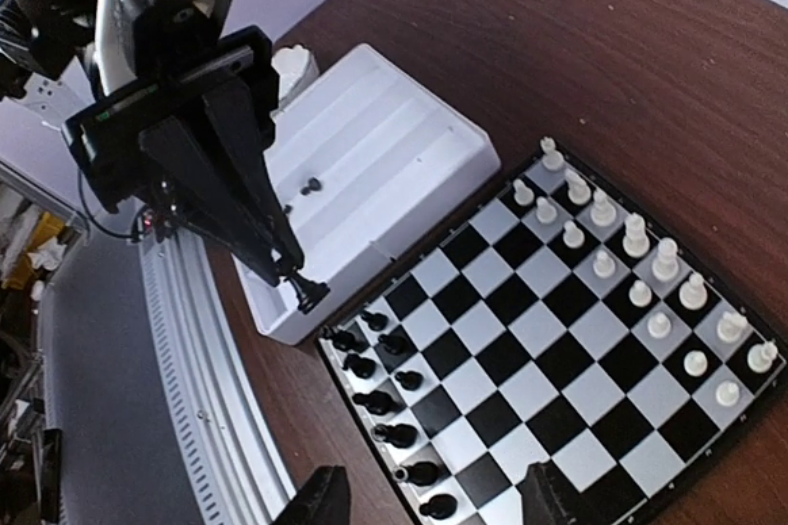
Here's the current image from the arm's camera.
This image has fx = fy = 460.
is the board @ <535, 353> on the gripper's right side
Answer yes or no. Yes
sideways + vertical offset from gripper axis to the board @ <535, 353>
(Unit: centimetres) Aligning the claw with the board @ <535, 353> in the gripper's frame takes 7 centimetres to the right and 11 centimetres down.
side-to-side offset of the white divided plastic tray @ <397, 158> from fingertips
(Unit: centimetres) 4 centimetres to the left or so.
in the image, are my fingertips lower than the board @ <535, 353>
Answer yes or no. Yes.
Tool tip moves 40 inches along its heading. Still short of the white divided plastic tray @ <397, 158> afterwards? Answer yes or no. No
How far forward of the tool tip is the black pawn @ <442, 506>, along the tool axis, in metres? 0.12 metres in the pointing direction.
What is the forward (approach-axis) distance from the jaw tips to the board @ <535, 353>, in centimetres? Something like 19 centimetres.
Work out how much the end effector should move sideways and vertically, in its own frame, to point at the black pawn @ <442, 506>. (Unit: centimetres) Go 1 centimetre to the right and 19 centimetres down.
